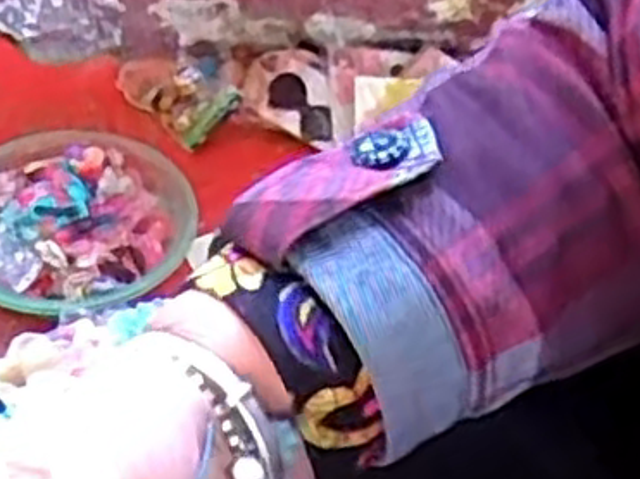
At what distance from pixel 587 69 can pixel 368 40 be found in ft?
2.922

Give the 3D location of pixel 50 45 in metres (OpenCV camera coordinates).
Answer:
(-0.323, -0.236, 1.246)

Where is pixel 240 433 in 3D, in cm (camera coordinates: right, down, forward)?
(-2.2, 5.2, 28.7)

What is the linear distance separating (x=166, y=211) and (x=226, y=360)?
72.3cm

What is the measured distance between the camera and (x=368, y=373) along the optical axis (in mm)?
307

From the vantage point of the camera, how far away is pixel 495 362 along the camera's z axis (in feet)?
1.083

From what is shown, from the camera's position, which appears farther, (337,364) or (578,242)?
(578,242)

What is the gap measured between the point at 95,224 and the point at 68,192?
0.040 metres

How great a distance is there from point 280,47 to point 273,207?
3.102ft

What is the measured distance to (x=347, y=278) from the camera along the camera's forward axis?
305 mm

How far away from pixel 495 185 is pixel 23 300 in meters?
0.651

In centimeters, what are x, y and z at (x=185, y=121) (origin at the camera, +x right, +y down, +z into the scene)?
(-15.1, -13.2, 118.2)

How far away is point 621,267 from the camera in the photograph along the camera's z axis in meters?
0.343

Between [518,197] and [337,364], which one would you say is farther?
[518,197]

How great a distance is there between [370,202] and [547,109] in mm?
67

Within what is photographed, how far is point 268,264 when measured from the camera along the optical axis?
0.305 metres

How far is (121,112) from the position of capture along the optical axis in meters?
1.183

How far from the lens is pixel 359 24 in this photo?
4.018 feet

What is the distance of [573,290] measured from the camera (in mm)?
336

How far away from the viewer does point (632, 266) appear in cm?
34.4
